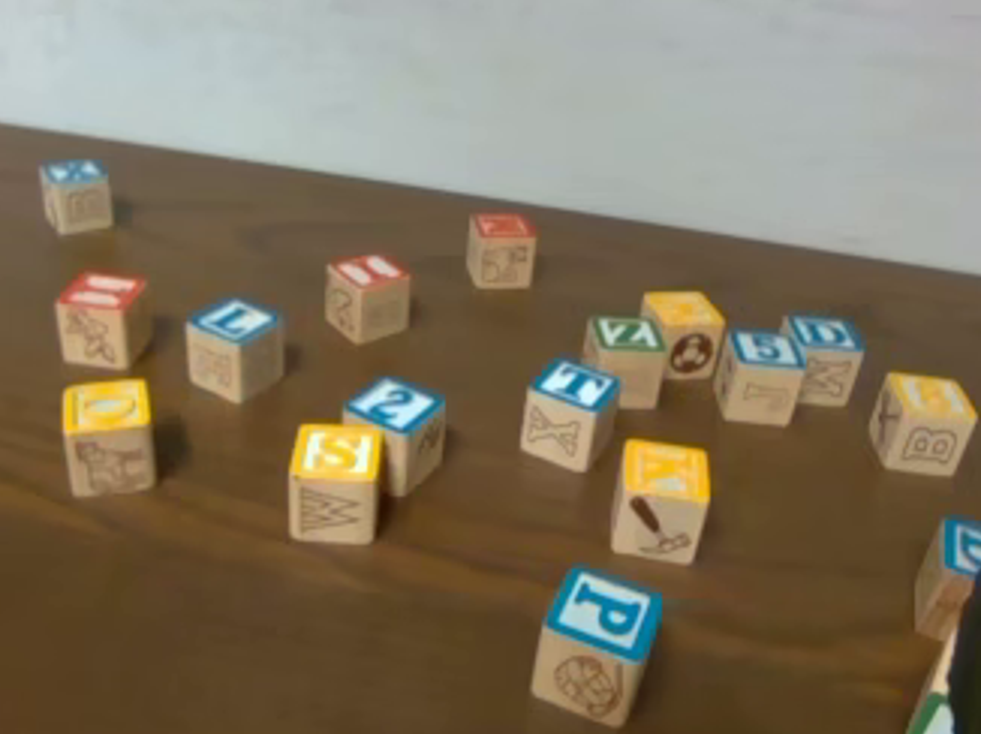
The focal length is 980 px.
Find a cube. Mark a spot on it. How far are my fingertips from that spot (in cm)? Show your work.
Where the fingertips would meet: at (458, 718), depth ≈ 9.5 cm
Cube: at (600, 630), depth ≈ 28.5 cm
Ahead = object depth − fingertip depth = 28.5 − 9.5 = 19.0 cm
Right of the fingertips ≈ 4.1 cm
Down from the fingertips ≈ 4.4 cm
Total distance = √(ahead² + right² + down²) = √(19.0² + 4.1² + 4.4²) = 19.9 cm
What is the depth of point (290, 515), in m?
0.344
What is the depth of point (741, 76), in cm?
55.8
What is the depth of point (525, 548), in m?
0.355
